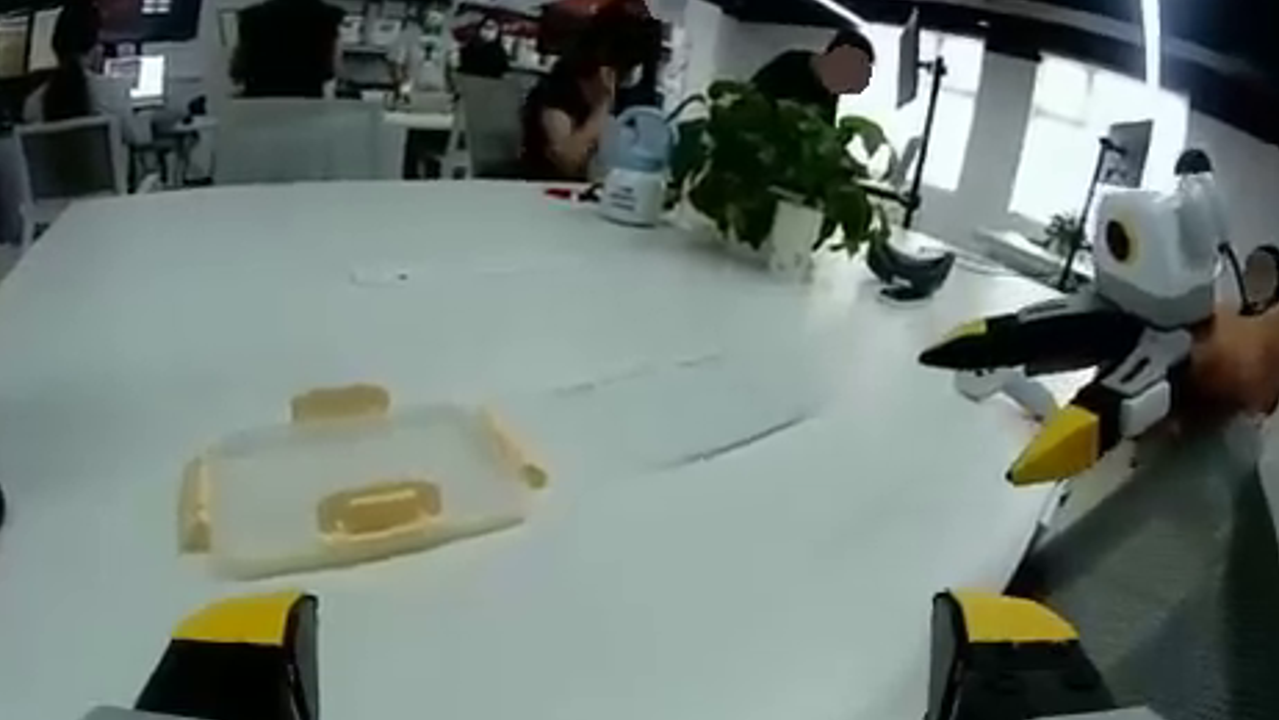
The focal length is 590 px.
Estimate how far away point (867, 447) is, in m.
0.43
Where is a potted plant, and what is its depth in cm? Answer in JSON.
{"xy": [765, 167], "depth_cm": 82.5}
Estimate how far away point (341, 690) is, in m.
0.17
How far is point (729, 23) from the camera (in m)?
6.50
